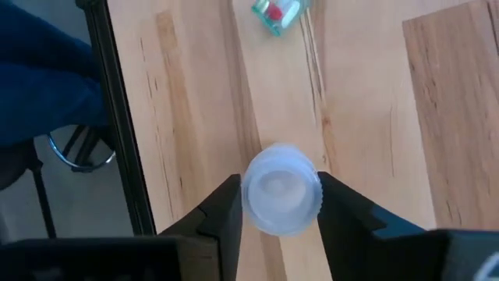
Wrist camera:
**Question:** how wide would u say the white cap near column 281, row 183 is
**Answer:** Something like 3.0 cm.

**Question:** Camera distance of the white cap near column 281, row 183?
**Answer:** The white cap near column 281, row 183 sits about 9.5 cm away.

